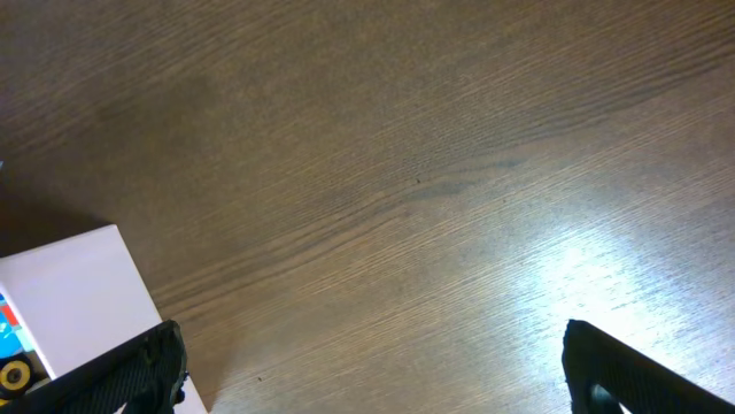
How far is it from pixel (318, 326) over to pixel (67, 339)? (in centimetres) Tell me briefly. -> Straight-line distance, pixel (318, 326) to pixel (67, 339): 16.8 cm.
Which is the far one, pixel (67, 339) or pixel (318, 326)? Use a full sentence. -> Of pixel (67, 339) and pixel (318, 326), the more remote from the camera is pixel (318, 326).
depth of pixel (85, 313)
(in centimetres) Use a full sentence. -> From the viewpoint of this photo, pixel (85, 313) is 24.0 cm away.
